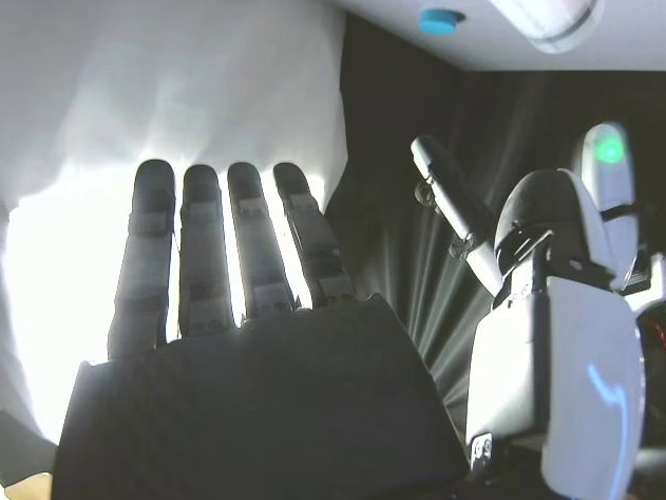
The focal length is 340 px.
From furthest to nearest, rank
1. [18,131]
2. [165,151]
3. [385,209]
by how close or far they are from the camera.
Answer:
[385,209], [165,151], [18,131]

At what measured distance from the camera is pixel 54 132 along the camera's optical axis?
0.40m

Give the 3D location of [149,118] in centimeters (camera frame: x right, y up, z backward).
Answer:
(-26.3, 18.7, -47.7)

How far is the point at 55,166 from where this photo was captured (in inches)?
16.12

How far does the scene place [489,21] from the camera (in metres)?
0.55

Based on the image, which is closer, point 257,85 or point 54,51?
point 54,51

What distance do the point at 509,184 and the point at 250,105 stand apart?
80.6 centimetres

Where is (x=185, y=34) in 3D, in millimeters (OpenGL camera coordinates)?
(-208, 303, -468)

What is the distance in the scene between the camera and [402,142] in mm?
1163

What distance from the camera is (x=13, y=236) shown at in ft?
1.35

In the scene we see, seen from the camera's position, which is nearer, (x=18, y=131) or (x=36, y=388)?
(x=18, y=131)

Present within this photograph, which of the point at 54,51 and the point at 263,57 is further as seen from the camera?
the point at 263,57

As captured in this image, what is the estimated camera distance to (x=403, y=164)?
116.2 cm

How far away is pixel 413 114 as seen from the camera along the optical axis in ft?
3.65

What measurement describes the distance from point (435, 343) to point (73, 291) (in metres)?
0.89

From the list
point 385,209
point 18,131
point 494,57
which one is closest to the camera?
point 18,131

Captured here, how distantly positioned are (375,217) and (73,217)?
2.982 ft

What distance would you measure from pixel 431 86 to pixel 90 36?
943 millimetres

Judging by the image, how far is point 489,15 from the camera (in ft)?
1.73

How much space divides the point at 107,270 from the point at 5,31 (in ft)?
1.07

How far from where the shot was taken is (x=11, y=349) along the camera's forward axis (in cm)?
56.3

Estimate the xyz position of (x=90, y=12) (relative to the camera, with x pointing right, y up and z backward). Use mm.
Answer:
(-284, 278, -383)

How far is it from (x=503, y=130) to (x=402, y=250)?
0.48 metres
